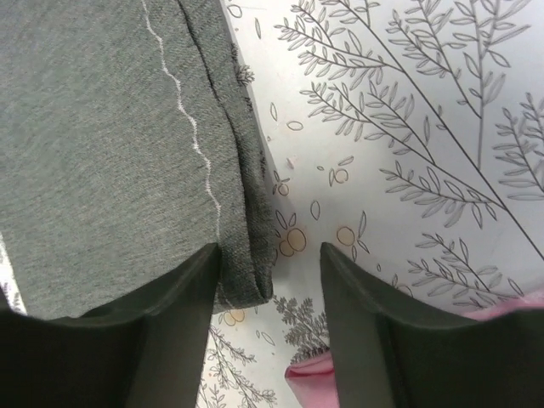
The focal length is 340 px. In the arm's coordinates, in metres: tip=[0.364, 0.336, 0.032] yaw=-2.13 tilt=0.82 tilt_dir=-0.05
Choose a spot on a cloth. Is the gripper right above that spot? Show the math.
Cloth: at (131, 146)
Spot straight below the gripper: (284, 242)
Error right in the image ≈ -0.096 m
Error up in the image ≈ 0.046 m
Image right, in the arm's axes = (cos(yaw), sin(yaw)) = (cos(-2.13), sin(-2.13)) = (-0.531, -0.848)
Image up, in the arm's axes = (-sin(yaw), cos(yaw)) = (0.848, -0.531)
Move = error right × image right + error up × image up = -0.096 × (-0.531, -0.848) + 0.046 × (0.848, -0.531) = (0.090, 0.057) m
New position = tip + move = (0.364, 0.336) + (0.090, 0.057) = (0.454, 0.393) m
Distance to move = √(0.090² + 0.057²) = 0.107 m
Lined up (within 0.02 m)? 0.107 ≥ 0.02, so no
